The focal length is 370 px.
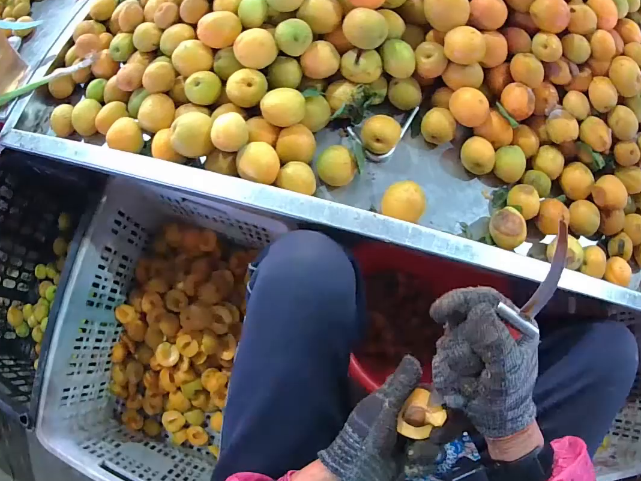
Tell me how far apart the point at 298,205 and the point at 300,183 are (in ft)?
0.112

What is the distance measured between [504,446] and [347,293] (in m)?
0.204

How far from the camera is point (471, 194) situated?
0.439 meters

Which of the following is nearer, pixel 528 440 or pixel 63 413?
pixel 528 440

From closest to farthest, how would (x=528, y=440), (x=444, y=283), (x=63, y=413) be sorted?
(x=528, y=440)
(x=63, y=413)
(x=444, y=283)

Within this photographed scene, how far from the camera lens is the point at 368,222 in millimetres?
369

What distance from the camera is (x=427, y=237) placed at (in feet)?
1.199

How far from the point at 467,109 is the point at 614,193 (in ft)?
0.769

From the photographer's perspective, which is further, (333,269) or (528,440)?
(333,269)

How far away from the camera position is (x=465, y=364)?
0.799 feet

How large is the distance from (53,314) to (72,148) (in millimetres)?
313

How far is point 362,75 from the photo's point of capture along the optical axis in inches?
15.82

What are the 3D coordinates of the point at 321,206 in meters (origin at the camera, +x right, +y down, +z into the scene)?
(0.001, -0.035, 0.371)

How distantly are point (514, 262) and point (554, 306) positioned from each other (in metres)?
0.308

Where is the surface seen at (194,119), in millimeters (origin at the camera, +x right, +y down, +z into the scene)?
(-137, -130, 369)

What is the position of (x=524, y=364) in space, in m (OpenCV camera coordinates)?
(0.143, 0.088, 0.222)

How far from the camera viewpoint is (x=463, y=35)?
0.367 meters

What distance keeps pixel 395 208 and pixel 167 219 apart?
547mm

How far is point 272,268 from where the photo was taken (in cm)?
34.2

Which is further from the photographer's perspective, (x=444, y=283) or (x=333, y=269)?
(x=444, y=283)

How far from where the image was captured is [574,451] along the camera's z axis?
0.238m

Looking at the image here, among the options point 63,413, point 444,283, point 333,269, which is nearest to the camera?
point 333,269

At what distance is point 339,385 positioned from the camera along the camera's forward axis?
34.3cm
